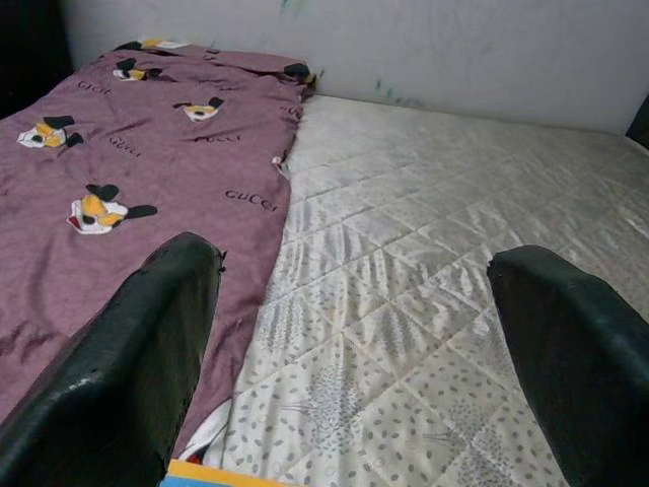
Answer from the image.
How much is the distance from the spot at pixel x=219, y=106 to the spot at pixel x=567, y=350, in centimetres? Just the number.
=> 108.6
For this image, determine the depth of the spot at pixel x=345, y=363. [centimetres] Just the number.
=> 50.7
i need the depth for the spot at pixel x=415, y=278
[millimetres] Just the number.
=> 657
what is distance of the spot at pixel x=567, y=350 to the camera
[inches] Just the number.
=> 2.9
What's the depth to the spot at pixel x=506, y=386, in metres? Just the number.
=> 0.509
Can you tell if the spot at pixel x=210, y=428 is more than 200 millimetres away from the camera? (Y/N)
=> Y
